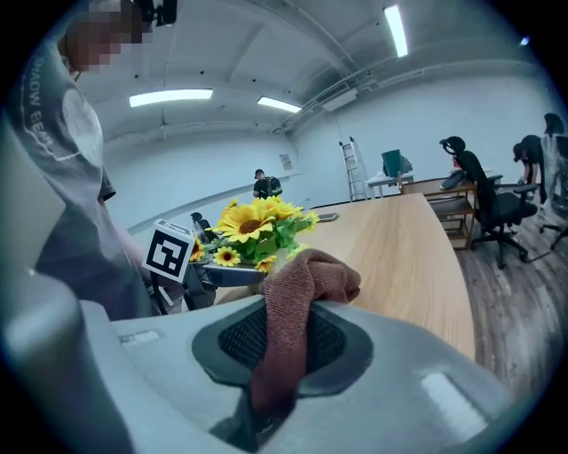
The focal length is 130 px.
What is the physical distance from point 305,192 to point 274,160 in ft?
5.560

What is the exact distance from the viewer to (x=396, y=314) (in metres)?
0.117

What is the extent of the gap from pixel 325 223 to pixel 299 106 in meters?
3.534

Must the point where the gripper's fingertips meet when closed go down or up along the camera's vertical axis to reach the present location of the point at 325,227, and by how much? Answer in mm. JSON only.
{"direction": "up", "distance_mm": 52}

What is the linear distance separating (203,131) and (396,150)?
12.662 ft

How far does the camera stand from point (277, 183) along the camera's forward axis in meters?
2.895

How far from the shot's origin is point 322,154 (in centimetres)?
404.1

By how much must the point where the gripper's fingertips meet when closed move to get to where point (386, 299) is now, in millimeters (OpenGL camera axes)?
(145, -46, -38)

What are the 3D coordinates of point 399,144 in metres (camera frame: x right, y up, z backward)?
(2.875, 2.073, -2.433)

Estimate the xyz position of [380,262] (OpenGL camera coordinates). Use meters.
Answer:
(0.178, -0.067, -0.216)

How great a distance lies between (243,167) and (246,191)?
665 millimetres

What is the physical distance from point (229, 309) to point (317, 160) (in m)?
4.920

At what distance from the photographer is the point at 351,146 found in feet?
10.751

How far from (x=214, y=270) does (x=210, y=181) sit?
10.807 ft

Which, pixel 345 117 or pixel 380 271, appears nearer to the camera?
pixel 380 271

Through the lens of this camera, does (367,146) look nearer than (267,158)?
Yes

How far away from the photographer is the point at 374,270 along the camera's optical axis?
0.682 feet

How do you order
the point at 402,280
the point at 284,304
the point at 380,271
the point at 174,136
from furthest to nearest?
1. the point at 174,136
2. the point at 380,271
3. the point at 402,280
4. the point at 284,304

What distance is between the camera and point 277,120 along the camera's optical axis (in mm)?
3505

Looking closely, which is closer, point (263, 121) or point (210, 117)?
point (210, 117)

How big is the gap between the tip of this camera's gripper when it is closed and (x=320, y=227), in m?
0.458

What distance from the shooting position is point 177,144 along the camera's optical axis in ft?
7.299

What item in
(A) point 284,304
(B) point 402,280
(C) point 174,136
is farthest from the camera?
(C) point 174,136

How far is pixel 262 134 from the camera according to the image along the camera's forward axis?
369.4 centimetres

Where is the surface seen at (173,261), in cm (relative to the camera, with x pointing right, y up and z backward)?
(-15.3, -4.6, -14.8)

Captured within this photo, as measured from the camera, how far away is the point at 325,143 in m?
3.818

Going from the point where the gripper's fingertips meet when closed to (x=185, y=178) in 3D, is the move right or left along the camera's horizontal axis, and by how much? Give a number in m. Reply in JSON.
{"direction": "left", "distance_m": 2.187}
